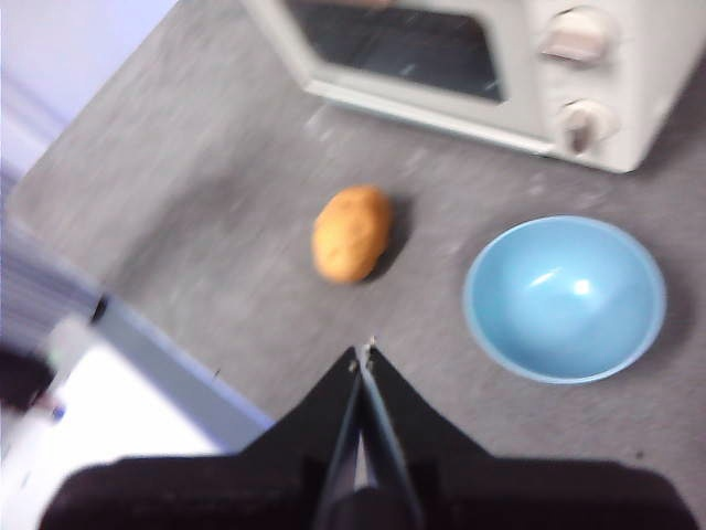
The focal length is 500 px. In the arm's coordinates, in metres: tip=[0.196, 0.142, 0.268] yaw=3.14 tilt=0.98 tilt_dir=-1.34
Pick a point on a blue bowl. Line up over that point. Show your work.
Blue bowl: pixel (565, 293)
Where the gripper would land: (480, 499)
Offset right in the image ≈ 0.084 m
Offset up in the image ≈ 0.139 m
Image right, in the arm's axes = (cos(yaw), sin(yaw)) = (cos(3.14), sin(3.14)) = (-1.000, 0.002)
Image up, in the arm's axes = (-sin(yaw), cos(yaw)) = (-0.002, -1.000)
Move = offset right * image right + offset up * image up = 0.084 * (-1.000, 0.002) + 0.139 * (-0.002, -1.000) = (-0.084, -0.139) m
Target = tip + move = (0.196, 0.142) + (-0.084, -0.139) = (0.112, 0.003) m
Distance to move = sqrt((-0.084)^2 + (-0.139)^2) = 0.162 m
Lined up to begin with (within 0.02 m)? 0.162 >= 0.02, so no
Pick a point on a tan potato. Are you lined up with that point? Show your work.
Tan potato: pixel (351, 226)
Where the gripper would land: (480, 499)
Offset right in the image ≈ -0.076 m
Offset up in the image ≈ 0.208 m
Image right, in the arm's axes = (cos(yaw), sin(yaw)) = (cos(3.14), sin(3.14)) = (-1.000, 0.002)
Image up, in the arm's axes = (-sin(yaw), cos(yaw)) = (-0.002, -1.000)
Move = offset right * image right + offset up * image up = -0.076 * (-1.000, 0.002) + 0.208 * (-0.002, -1.000) = (0.076, -0.208) m
Target = tip + move = (0.196, 0.142) + (0.076, -0.208) = (0.272, -0.066) m
Distance to move = sqrt(0.076^2 + (-0.208)^2) = 0.221 m
Lined up (within 0.02 m)? 0.221 >= 0.02, so no
